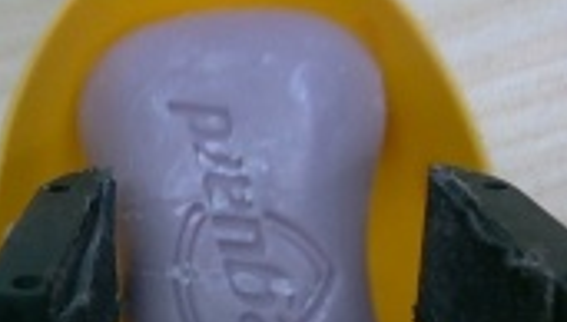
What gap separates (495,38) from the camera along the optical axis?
17.4cm

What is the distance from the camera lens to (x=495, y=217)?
3.40 inches

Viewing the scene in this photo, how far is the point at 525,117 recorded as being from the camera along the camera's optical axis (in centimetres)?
17.0

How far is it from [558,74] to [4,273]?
0.141 metres

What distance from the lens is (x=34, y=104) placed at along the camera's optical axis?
0.156 metres

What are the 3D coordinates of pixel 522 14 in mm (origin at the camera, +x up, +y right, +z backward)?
(34, 56, -176)

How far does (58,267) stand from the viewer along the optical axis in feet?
0.234

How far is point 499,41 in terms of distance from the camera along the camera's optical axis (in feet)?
0.571

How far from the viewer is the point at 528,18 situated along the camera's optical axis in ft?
0.577

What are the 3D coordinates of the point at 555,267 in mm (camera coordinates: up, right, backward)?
(-11, 27, -75)

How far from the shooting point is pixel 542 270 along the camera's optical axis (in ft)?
0.245

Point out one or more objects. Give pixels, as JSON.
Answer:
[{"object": "soap bar", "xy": [256, 283]}]
